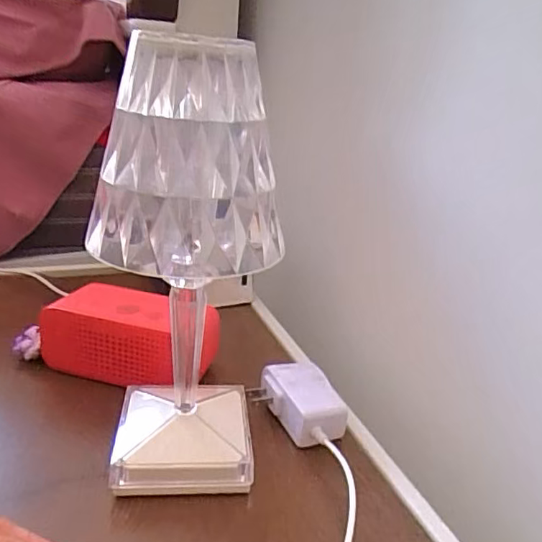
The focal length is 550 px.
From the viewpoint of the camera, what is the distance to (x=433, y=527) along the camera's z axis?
32.8 cm

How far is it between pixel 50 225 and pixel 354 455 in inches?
20.71

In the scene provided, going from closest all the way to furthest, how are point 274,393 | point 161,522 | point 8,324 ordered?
point 161,522 → point 274,393 → point 8,324

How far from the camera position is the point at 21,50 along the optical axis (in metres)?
0.675

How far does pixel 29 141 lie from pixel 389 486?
0.562 metres

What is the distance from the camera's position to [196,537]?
1.034 feet

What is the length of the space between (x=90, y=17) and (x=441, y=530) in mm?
673

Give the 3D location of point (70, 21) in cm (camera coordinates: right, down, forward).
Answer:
(-24.8, -30.8, 68.1)

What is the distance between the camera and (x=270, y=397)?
41.2 centimetres

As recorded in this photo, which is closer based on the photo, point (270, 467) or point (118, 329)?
point (270, 467)

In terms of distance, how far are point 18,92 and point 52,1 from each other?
0.403 ft

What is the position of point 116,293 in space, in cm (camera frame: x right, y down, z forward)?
(-13.2, 1.9, 47.1)

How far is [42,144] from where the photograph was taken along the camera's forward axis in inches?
26.52

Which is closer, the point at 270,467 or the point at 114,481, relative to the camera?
the point at 114,481

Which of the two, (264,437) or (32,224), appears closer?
(264,437)

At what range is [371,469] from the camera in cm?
37.5

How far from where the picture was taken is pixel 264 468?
14.58 inches

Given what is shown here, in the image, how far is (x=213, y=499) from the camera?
33.9 cm

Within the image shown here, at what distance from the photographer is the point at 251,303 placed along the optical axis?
59.4cm

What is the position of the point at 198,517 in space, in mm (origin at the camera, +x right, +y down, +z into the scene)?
(-43, 148, 330)

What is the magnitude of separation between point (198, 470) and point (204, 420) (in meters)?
0.035

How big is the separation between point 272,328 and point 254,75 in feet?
0.970

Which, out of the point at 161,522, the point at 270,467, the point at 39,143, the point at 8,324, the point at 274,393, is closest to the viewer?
the point at 161,522
